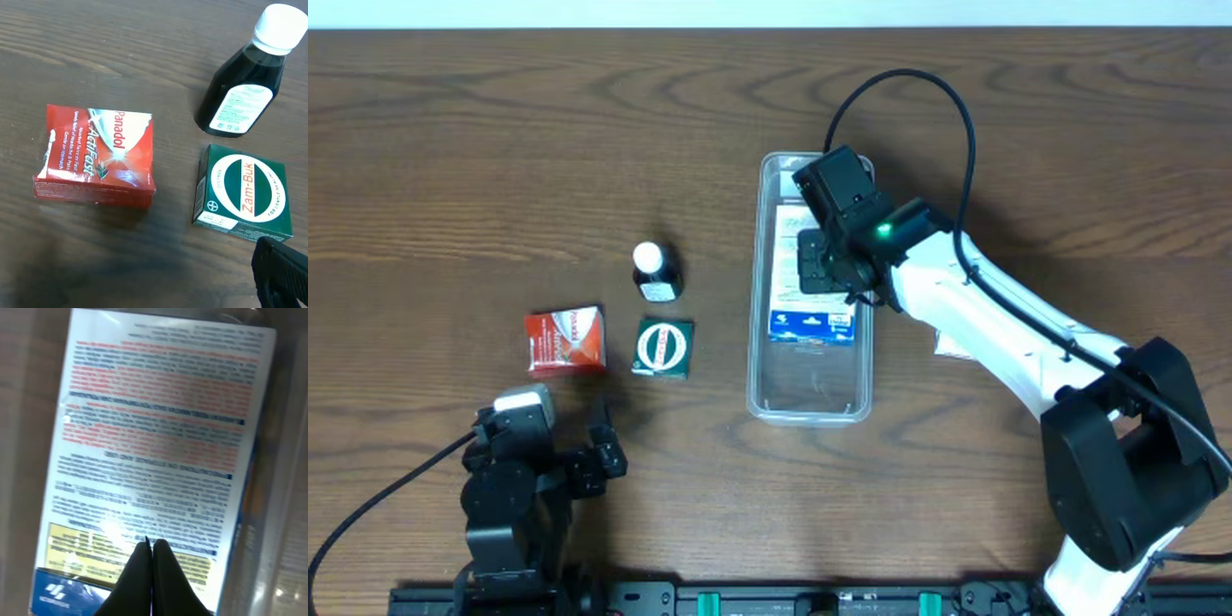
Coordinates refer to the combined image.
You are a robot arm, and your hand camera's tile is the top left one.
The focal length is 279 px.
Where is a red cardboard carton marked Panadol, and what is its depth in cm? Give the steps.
Pixel: (94, 157)
Edge pixels: (45, 151), (152, 161)
Span in pixels = sqrt((152 - 45)**2 + (161 - 151)**2) = 107 px
Physical span ~ 7.6 cm
Distance from the camera = focal length * physical span / span in pixels = 279 * 7.6 / 107 = 19.8 cm
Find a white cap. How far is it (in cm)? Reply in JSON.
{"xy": [281, 28], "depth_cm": 17.9}
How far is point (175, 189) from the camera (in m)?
0.226
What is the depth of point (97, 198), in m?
0.204
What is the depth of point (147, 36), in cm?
34.0
